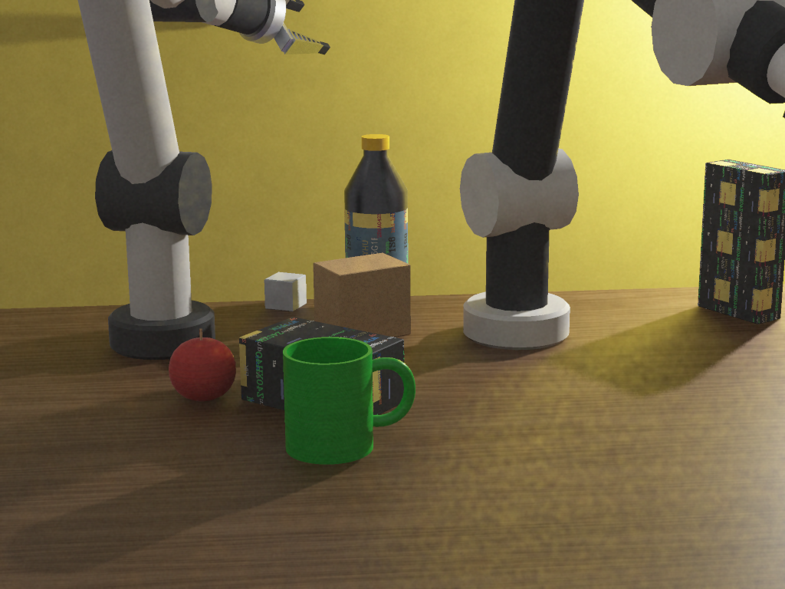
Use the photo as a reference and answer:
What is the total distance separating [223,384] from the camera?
4.066 feet

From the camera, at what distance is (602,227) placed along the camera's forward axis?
1.96 m

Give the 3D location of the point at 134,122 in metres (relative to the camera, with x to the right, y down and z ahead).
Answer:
(-0.242, -0.161, 1.301)

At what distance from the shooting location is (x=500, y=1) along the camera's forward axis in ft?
6.10

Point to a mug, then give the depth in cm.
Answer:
(336,399), 109.9 cm

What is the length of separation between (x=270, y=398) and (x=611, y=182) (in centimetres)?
85.3

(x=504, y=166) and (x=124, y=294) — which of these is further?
(x=124, y=294)

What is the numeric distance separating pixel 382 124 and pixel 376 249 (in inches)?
17.47

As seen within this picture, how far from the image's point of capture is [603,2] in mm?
1872

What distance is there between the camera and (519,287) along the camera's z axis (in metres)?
1.40

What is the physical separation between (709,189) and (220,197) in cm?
70.2

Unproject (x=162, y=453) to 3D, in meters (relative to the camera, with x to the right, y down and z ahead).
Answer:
(-0.189, 0.130, 1.138)

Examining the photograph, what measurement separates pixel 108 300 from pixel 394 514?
0.99 m

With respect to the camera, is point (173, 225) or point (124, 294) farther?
point (124, 294)

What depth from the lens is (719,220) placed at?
4.897 feet

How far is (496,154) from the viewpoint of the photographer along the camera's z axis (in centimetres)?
136.9

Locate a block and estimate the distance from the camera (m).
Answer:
[285, 291], 1.527 m

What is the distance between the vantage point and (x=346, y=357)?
115.8cm

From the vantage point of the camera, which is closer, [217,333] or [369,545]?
[369,545]
